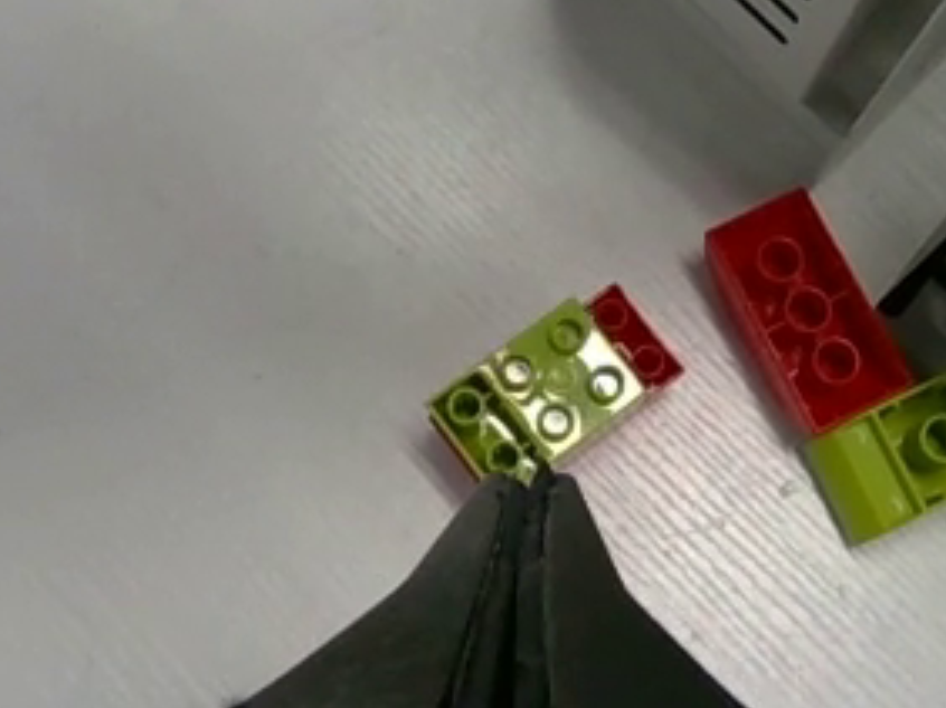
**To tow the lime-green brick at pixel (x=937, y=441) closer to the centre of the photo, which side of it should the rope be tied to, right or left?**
left

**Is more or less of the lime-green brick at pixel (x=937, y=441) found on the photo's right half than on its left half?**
more

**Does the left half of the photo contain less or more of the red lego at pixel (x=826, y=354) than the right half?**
less

